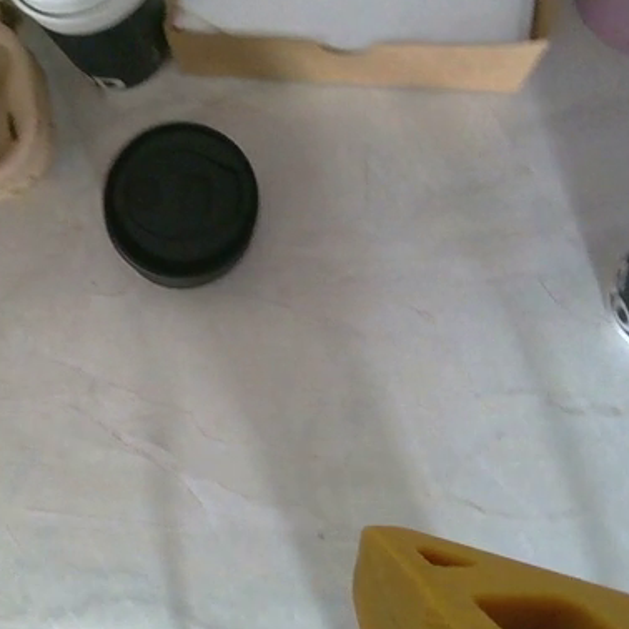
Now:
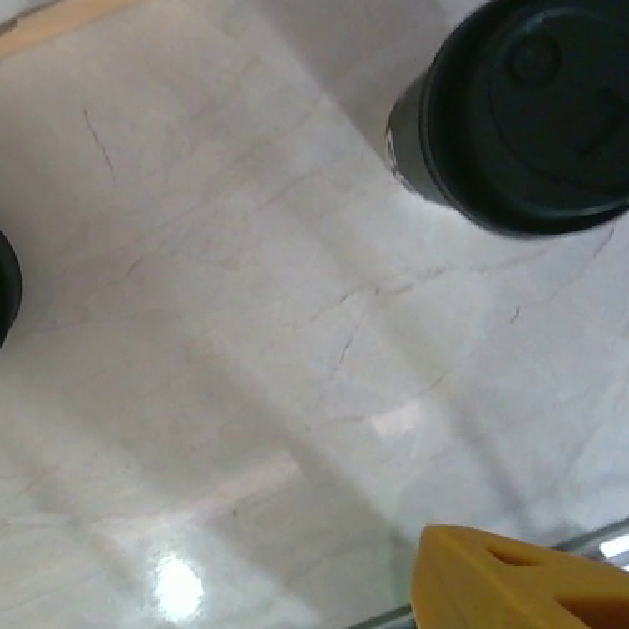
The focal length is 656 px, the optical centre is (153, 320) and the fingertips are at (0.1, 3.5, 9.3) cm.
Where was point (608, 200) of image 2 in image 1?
out of view
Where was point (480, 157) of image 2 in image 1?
out of view
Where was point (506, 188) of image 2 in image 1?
out of view
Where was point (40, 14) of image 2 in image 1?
[385, 49]
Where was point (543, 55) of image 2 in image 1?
out of view
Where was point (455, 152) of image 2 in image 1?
out of view
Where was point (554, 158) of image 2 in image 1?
out of view
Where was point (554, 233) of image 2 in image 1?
out of view
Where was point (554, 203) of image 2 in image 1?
out of view
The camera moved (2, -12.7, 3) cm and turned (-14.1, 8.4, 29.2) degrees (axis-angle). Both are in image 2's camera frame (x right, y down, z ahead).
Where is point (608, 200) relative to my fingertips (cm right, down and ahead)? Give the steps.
In image 1: out of view, so can't triangulate
Depth ~ 21.6 cm
Right of the camera ~ 15.2 cm
Down from the camera ~ -4.0 cm
From the fingertips = (right, down, depth) - fingertips = (15.2, -4.0, 21.6) - (0.1, 3.5, 9.3) = (15.1, -7.5, 12.3) cm
If I closed now, would that point be between the fingertips? no
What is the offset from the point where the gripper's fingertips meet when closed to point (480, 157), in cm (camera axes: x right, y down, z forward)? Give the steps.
In image 1: out of view, so can't triangulate
Depth ~ 21.8 cm
Right of the camera ~ 11.0 cm
Down from the camera ~ -5.5 cm
From the fingertips = (right, down, depth) - fingertips = (11.0, -5.5, 21.8) - (0.1, 3.5, 9.3) = (10.9, -9.0, 12.5) cm
If I closed now, would that point be between the fingertips? no
